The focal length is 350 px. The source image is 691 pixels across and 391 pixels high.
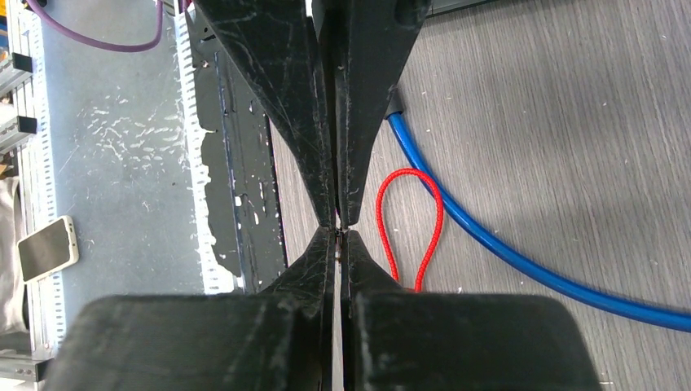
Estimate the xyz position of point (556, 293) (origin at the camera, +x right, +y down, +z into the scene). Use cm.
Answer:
(16.3, 7.5, 27.1)

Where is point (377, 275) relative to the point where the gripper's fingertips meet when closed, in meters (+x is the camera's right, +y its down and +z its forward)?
(0.011, 0.004, -0.057)

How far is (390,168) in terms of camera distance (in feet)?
1.089

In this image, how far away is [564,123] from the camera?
27.0 cm

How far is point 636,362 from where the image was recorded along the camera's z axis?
0.816 ft

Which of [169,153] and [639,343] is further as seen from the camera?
[169,153]

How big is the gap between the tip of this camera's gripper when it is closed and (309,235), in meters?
0.227

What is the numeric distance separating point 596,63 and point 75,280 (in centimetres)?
74.0

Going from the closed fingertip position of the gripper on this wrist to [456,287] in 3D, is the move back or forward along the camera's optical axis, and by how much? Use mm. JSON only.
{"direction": "forward", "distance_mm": 155}

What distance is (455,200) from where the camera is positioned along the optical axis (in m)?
0.305

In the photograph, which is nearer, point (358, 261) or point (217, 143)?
point (358, 261)

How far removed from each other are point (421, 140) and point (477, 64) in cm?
7.8

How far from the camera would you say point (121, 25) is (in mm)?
518

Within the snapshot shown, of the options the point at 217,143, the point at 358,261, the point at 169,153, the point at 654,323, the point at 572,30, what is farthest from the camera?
the point at 169,153

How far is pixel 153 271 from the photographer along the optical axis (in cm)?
48.1

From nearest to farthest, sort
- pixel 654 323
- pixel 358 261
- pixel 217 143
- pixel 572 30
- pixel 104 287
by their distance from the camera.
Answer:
pixel 358 261
pixel 654 323
pixel 572 30
pixel 217 143
pixel 104 287

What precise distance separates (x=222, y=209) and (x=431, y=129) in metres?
0.263

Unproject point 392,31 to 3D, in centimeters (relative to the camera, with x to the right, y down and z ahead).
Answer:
(0.9, -3.4, 7.2)

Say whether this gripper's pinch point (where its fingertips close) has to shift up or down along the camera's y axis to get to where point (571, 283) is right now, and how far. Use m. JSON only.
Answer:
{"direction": "down", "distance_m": 0.048}

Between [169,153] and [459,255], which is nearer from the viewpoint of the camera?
[459,255]

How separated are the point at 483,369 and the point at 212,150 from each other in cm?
44.5

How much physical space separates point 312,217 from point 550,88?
0.796 ft

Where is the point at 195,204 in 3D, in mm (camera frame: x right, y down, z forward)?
(-191, 9, 444)

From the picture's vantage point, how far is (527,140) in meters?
0.281

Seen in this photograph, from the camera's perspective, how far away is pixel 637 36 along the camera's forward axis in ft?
0.819

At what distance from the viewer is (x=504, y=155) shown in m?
0.288

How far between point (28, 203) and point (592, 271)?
2.806 ft
